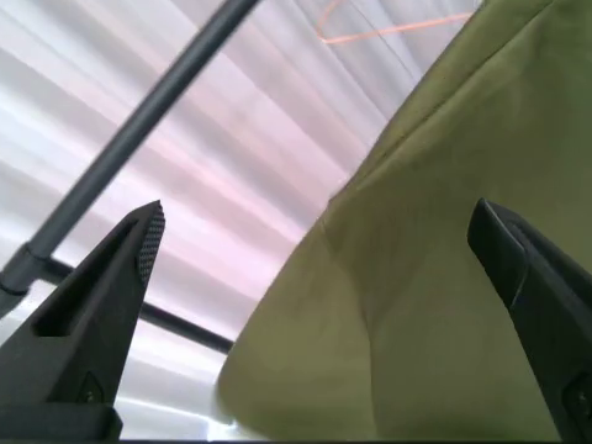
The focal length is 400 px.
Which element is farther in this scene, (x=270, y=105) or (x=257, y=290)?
(x=257, y=290)

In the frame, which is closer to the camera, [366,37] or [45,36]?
[45,36]

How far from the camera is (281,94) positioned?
3.613 feet

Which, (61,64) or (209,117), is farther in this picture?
(209,117)

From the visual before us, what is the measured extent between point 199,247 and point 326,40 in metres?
0.690

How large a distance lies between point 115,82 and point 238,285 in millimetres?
738

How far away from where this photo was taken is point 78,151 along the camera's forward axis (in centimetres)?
89.3

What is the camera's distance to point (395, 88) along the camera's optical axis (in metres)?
1.267

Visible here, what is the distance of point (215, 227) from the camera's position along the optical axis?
1.195m

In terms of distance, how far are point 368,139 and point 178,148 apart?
61.3 cm

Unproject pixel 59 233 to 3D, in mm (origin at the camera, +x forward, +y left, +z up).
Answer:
(384, 232, -12)

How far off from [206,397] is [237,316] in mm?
389

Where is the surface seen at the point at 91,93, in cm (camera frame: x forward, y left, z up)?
(85.1, 44.3, 27.9)

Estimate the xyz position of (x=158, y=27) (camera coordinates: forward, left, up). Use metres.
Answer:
(0.866, 0.302, 0.425)

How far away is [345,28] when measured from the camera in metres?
1.104

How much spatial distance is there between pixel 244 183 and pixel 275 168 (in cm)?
10.5

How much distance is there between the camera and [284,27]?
101.9cm

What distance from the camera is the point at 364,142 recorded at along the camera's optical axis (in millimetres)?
1313

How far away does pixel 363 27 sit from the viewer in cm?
112.6

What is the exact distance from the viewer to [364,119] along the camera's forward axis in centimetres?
126.9

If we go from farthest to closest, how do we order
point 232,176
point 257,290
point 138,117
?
point 257,290
point 232,176
point 138,117

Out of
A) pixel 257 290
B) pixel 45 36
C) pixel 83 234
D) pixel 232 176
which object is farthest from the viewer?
pixel 257 290

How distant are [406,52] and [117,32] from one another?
0.813m
